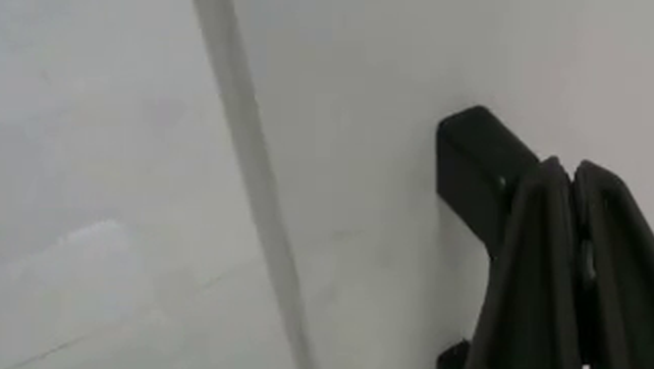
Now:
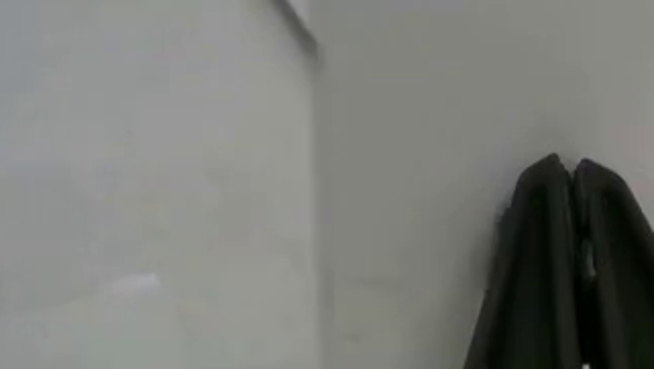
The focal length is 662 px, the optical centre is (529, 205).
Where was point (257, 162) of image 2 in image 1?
[185, 78]
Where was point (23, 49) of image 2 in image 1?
out of view
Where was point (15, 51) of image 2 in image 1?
out of view
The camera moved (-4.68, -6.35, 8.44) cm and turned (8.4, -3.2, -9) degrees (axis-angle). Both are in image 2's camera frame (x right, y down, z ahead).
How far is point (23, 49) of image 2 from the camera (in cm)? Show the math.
In image 1: out of view, so can't triangulate
Depth by eye ≈ 109.4 cm
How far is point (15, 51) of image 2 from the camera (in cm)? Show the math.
In image 1: out of view, so can't triangulate
Depth by eye ≈ 108.5 cm
